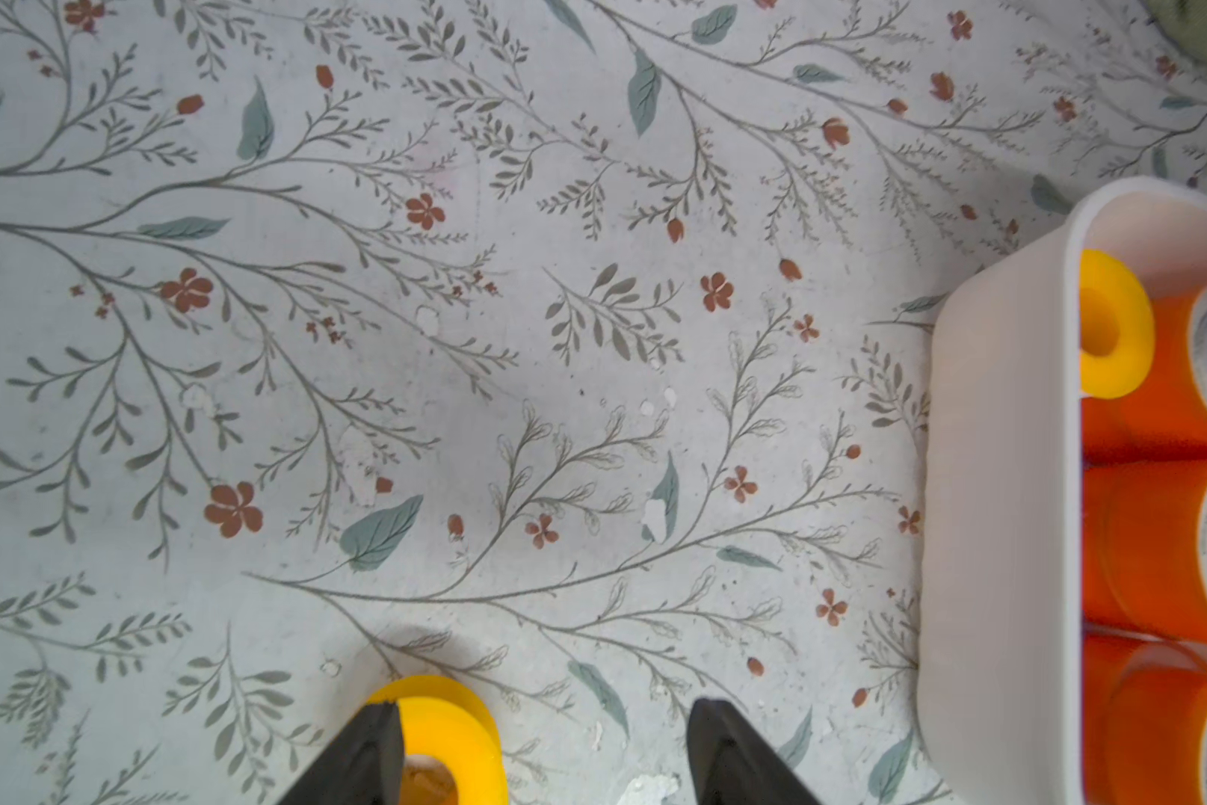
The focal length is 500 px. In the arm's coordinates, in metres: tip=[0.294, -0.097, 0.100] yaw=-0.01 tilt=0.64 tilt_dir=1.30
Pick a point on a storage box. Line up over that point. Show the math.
Storage box: pixel (995, 505)
Going straight down, the gripper lands at: (513, 630)
Error right in the picture: about 0.170 m
Error up in the picture: about 0.041 m
Picture right, in the arm's axes = (cos(yaw), sin(yaw)) = (cos(-0.01), sin(-0.01)) = (1.000, -0.010)
Picture up, in the arm's axes = (-sin(yaw), cos(yaw)) = (0.010, 1.000)
Move = error right * picture right + error up * picture up = 0.170 * (1.000, -0.010) + 0.041 * (0.010, 1.000) = (0.170, 0.039) m
Goal = tip + move = (0.294, -0.097) + (0.170, 0.039) = (0.464, -0.058) m
Length of the move = sqrt(0.170^2 + 0.039^2) = 0.174 m
Lined up already (within 0.02 m)? 0.174 >= 0.02, so no
